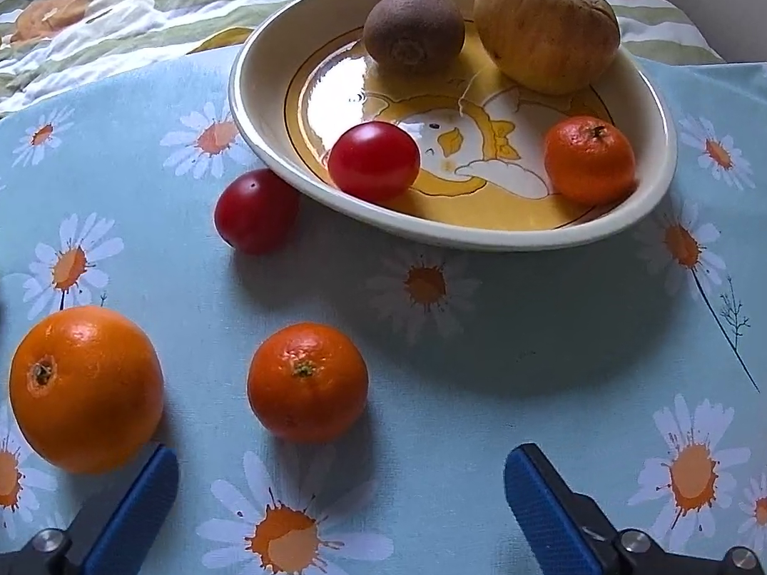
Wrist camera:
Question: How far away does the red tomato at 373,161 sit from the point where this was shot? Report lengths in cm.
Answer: roughly 14.3cm

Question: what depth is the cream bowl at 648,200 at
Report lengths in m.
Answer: roughly 0.122m

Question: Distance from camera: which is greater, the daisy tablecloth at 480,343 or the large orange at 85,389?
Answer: the daisy tablecloth

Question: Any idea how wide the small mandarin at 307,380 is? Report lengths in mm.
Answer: roughly 35mm

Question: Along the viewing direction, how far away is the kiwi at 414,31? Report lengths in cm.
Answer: roughly 16.3cm

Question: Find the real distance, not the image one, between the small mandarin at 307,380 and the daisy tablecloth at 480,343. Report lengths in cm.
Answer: roughly 6.6cm

